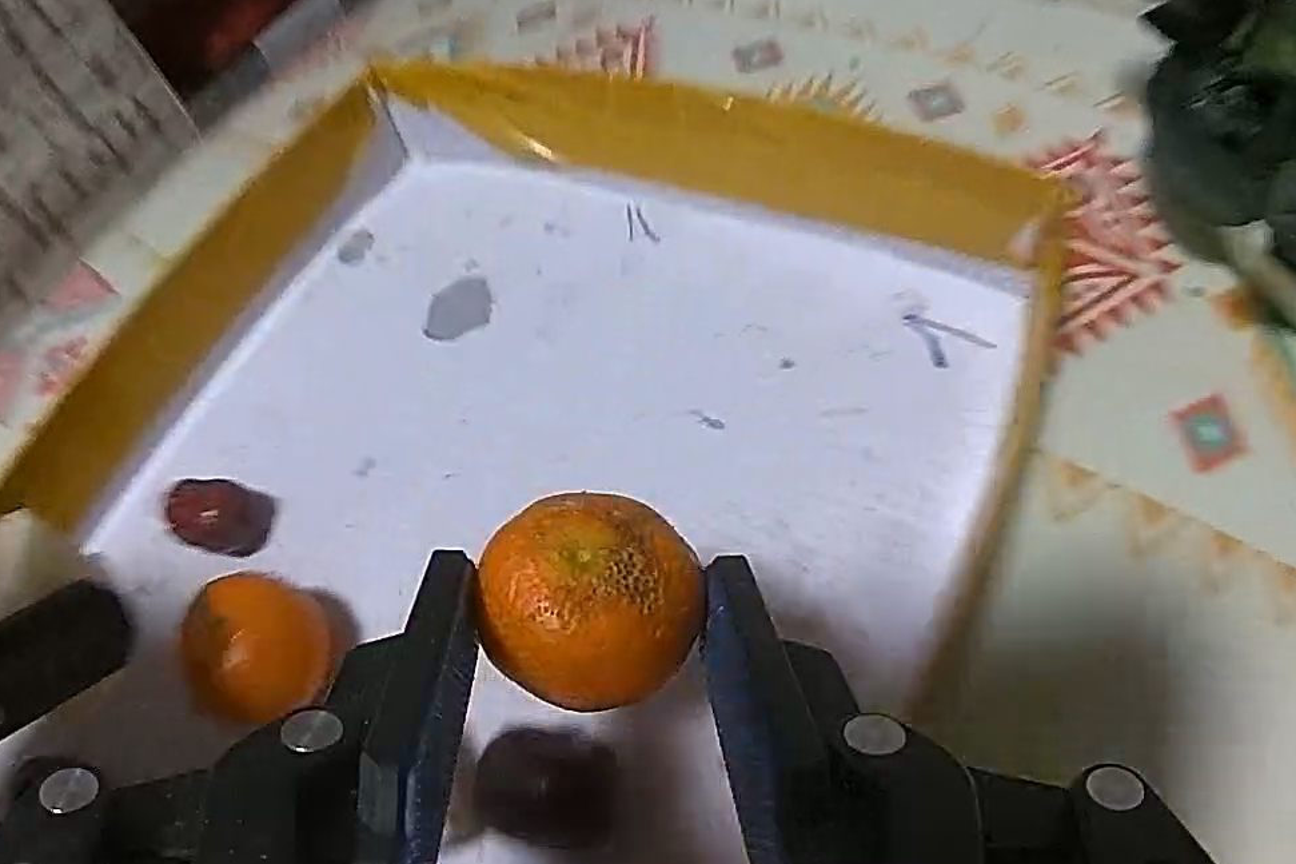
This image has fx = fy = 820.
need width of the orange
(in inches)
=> Around 1.2 inches, I'd say.
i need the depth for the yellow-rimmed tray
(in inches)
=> I'd say 8.8 inches.
